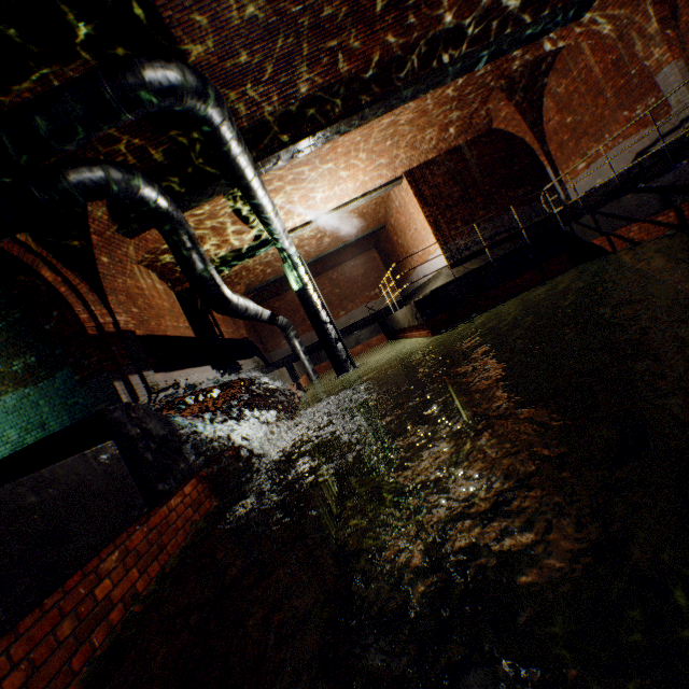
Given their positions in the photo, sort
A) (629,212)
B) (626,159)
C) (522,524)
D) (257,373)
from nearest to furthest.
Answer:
1. (522,524)
2. (629,212)
3. (626,159)
4. (257,373)

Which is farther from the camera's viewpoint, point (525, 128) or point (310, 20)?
point (525, 128)

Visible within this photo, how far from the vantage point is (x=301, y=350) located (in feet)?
56.5

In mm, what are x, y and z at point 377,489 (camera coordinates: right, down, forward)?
(1047, 4617, 10984)

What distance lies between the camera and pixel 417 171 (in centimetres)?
1264

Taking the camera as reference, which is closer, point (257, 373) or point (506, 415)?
point (506, 415)

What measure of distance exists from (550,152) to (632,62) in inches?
143

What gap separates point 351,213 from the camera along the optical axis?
598 inches

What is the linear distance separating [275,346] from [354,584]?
1711 cm

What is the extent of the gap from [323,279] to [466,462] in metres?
15.7

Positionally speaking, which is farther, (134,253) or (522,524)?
(134,253)

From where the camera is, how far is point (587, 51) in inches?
380

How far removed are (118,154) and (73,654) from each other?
7.21 meters

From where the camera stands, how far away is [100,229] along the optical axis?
284 inches

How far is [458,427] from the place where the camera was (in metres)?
11.7

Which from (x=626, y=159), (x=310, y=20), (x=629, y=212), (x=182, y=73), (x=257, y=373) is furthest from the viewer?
(x=257, y=373)

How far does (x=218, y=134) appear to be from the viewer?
5.95m

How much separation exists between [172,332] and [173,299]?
1.80 m

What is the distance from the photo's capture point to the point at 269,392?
8609 mm

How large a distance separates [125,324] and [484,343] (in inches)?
379

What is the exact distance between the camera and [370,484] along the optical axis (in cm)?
1142

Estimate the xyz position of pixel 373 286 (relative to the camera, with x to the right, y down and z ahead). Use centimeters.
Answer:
(187, -378, 2262)

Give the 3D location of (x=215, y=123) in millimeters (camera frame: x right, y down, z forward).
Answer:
(-2122, -3650, 5684)
